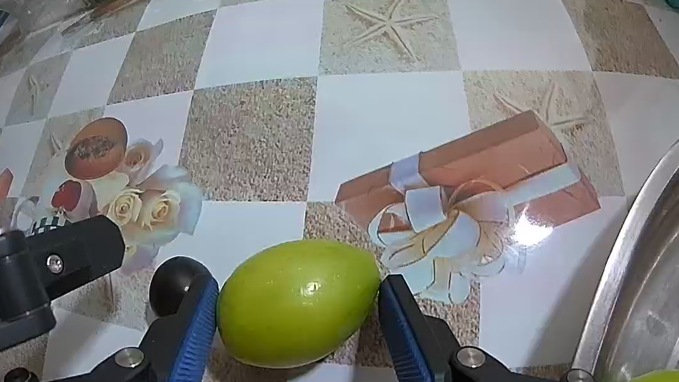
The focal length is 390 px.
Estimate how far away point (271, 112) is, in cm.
17.6
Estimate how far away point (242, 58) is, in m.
0.196
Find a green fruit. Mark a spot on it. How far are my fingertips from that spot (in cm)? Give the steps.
Where the fingertips would meet: at (298, 291), depth ~ 12.9 cm
Green fruit: at (291, 304), depth ~ 10.6 cm
Ahead = object depth - fingertip depth = 10.6 - 12.9 = -2.3 cm
Right of the fingertips ~ -0.2 cm
Down from the fingertips ~ -0.3 cm
Straight-line distance = sqrt(ahead**2 + right**2 + down**2) = sqrt((-2.3)**2 + (-0.2)**2 + (-0.3)**2) = 2.3 cm
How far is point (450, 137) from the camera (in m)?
0.147
